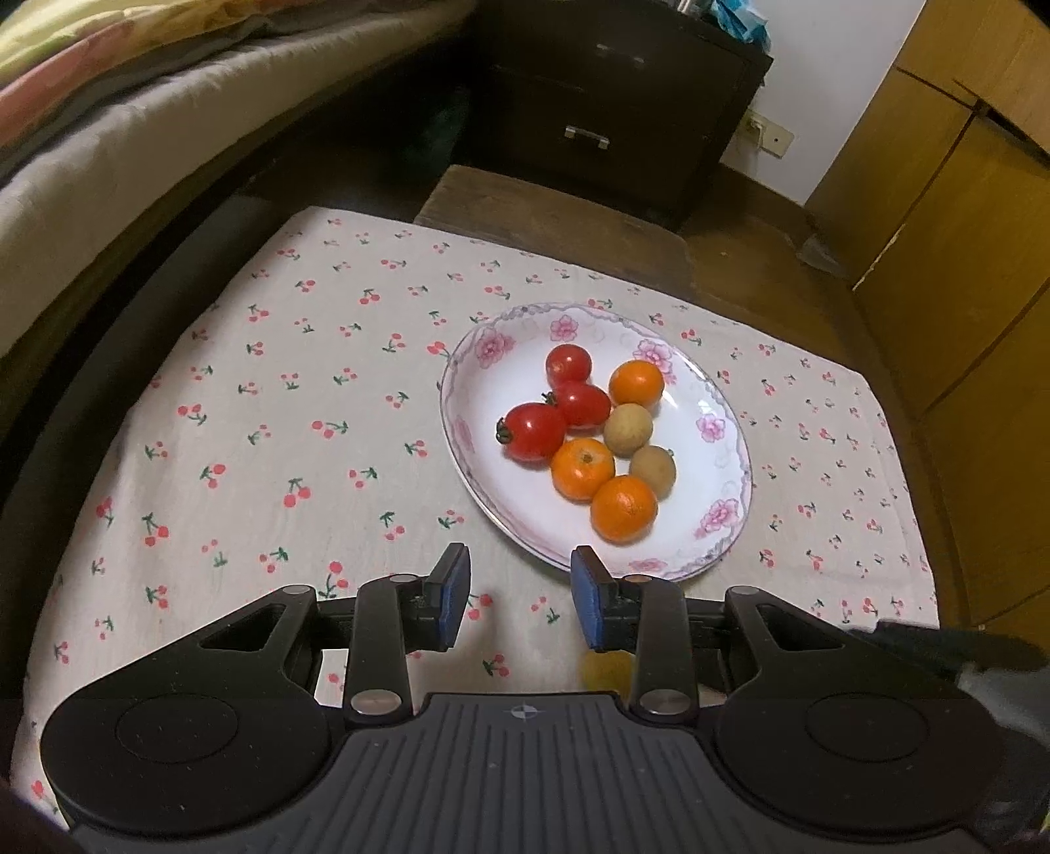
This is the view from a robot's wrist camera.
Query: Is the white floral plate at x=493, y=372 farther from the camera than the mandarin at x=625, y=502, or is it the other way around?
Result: white floral plate
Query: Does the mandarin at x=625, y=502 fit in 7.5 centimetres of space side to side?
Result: yes
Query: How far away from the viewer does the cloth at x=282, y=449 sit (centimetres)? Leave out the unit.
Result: 23.1
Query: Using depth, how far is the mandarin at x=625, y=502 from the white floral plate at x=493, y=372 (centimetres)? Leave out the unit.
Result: 10.9
